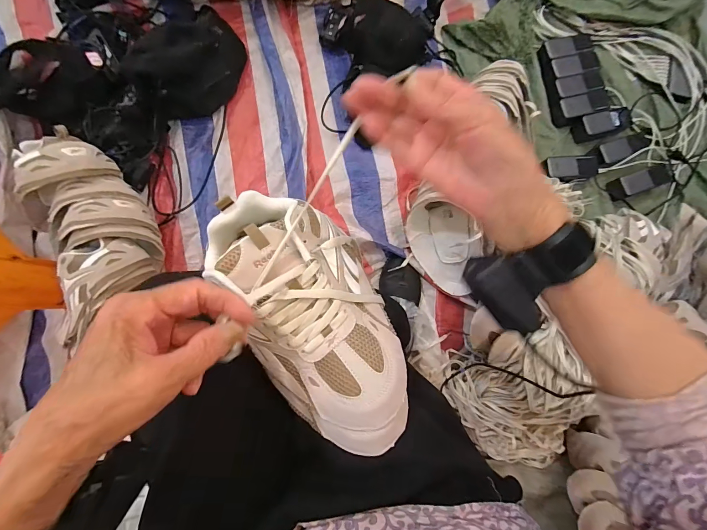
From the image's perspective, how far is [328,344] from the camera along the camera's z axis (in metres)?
0.290

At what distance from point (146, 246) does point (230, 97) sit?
0.407 meters

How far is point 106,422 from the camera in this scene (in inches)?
6.86

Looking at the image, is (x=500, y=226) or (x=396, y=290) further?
(x=396, y=290)

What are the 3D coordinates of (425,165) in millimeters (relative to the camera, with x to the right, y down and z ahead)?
(60, -82, 268)

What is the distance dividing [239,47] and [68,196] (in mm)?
516

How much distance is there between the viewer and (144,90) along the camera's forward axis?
26.04 inches

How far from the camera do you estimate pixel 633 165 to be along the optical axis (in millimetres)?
781

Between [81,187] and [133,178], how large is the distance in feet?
0.408

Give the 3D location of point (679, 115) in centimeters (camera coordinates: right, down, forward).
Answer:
(82.7, -37.9, 81.9)

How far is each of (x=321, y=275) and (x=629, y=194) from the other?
34.34 inches

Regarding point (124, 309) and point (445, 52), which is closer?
point (124, 309)

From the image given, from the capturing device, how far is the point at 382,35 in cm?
73.5

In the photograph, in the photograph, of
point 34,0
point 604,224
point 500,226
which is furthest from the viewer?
point 34,0

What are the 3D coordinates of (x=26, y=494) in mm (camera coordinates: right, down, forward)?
(-167, 117, 165)

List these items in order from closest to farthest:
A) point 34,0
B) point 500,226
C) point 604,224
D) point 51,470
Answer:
point 51,470, point 500,226, point 604,224, point 34,0

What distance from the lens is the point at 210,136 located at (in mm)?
780

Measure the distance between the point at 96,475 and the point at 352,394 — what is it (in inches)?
7.28

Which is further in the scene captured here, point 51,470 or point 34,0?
point 34,0

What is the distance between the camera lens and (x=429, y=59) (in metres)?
0.803

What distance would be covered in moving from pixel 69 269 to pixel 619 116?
4.095ft

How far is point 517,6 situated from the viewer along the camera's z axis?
0.793 meters

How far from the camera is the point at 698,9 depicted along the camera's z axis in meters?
0.810
